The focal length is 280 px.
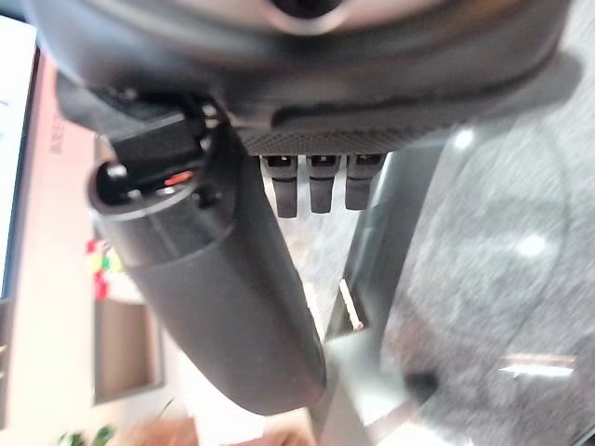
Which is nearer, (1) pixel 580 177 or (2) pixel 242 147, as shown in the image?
(2) pixel 242 147

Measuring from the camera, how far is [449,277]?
0.280 metres

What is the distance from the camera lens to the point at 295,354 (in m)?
0.092

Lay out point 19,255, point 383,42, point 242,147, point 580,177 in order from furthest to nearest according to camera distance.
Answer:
point 19,255
point 580,177
point 242,147
point 383,42

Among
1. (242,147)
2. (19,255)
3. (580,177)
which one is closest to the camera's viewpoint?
(242,147)

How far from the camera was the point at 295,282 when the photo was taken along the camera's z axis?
9.4cm

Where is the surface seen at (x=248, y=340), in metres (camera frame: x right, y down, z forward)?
(-0.014, 0.032, 0.080)

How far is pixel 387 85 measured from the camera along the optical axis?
2.07 inches

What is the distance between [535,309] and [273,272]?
264 mm

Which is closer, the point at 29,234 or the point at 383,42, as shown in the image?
the point at 383,42

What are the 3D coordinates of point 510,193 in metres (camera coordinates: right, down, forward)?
(0.191, -0.032, 0.249)

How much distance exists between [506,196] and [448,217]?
49mm

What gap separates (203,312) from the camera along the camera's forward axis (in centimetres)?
7.2

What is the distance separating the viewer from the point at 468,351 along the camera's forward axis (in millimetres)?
268

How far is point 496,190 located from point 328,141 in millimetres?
249

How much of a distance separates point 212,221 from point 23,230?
168.6 centimetres

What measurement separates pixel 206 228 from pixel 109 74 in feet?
0.106

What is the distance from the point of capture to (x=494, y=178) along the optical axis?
0.257 meters

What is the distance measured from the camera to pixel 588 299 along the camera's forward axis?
0.212 meters

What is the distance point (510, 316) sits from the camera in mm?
245

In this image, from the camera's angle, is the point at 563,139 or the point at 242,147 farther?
the point at 563,139

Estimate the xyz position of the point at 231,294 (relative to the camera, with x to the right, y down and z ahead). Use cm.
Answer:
(-1.7, 1.6, 7.2)
